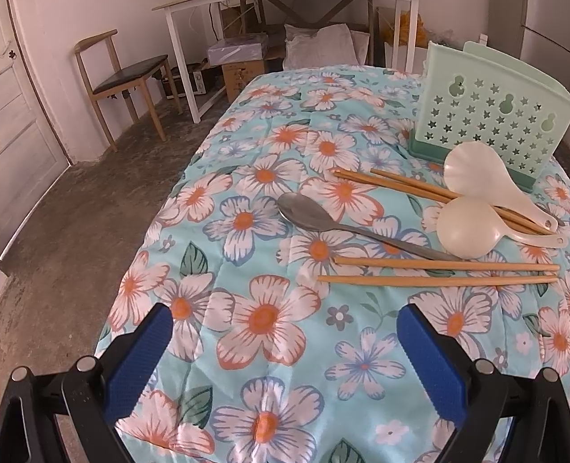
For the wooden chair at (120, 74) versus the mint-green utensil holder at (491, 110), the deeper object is the wooden chair.
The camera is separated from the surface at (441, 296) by 17.1 cm.
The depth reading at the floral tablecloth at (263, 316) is 17.5 cm.
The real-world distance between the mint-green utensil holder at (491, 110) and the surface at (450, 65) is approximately 6.6 cm.
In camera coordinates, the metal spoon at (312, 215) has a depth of 22.5 cm.
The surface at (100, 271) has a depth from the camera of 80.8 cm.
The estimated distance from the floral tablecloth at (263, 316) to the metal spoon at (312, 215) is 9.2 cm.
